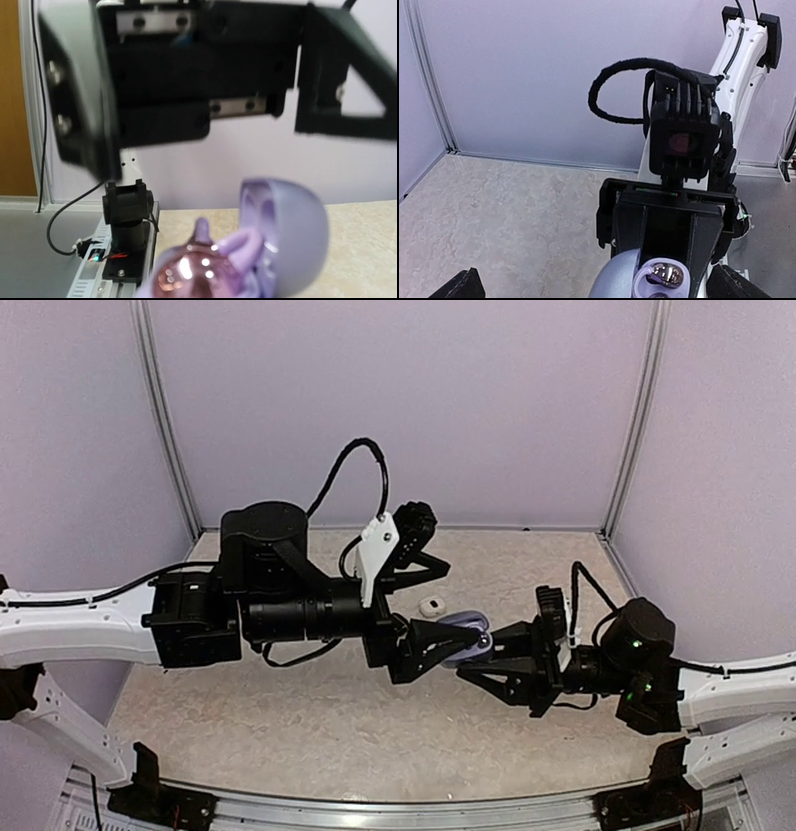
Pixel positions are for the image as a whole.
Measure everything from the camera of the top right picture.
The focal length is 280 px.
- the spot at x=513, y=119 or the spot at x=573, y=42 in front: the spot at x=573, y=42
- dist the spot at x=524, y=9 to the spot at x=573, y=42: 14.3 centimetres
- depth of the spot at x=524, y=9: 57.1 centimetres
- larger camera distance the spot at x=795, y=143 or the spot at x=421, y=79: the spot at x=421, y=79
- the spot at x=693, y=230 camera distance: 15.1 centimetres
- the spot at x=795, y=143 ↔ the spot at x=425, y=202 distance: 96.5 centimetres
